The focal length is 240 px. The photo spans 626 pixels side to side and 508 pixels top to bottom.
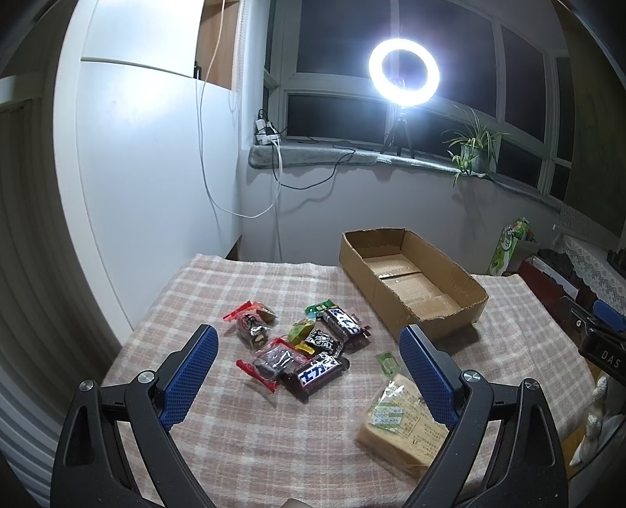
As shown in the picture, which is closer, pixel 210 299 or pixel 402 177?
pixel 210 299

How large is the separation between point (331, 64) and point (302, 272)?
142.5 cm

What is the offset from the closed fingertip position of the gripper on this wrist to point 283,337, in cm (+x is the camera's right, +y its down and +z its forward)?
(-3.3, 7.2, 18.8)

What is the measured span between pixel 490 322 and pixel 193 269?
1.883 ft

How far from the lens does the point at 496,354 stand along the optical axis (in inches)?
10.68

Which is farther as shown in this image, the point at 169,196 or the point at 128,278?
the point at 169,196

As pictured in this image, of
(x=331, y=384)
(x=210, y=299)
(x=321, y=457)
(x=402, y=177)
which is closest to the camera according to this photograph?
(x=321, y=457)

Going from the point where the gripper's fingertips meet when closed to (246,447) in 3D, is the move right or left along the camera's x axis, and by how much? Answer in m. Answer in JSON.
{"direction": "left", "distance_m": 0.060}

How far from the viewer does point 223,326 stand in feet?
1.061

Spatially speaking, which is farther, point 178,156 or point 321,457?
point 178,156

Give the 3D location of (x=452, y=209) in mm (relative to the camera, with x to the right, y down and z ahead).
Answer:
(558, -196, 799)

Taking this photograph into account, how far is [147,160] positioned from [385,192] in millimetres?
724

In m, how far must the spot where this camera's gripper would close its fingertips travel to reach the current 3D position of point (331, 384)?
0.165

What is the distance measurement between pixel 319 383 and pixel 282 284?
0.206 m

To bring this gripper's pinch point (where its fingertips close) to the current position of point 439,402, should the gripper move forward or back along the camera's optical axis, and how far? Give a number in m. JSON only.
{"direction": "back", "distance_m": 0.067}

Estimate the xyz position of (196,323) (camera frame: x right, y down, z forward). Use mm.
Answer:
(-165, 95, 321)

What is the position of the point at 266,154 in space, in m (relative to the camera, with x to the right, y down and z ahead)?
(-0.140, -0.351, 0.738)

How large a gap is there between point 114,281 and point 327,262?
76.0 centimetres

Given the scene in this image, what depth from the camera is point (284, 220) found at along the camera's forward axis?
0.861 meters

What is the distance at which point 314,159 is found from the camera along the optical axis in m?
0.746

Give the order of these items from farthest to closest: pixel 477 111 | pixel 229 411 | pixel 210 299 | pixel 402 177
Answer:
pixel 477 111
pixel 402 177
pixel 210 299
pixel 229 411

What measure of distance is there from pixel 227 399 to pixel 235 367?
4.6 centimetres

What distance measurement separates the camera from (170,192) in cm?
39.1

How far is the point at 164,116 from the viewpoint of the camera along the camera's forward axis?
31.5 cm

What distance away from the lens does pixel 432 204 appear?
79.7 centimetres

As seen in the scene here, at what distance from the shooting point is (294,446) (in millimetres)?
182

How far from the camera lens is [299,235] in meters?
0.887
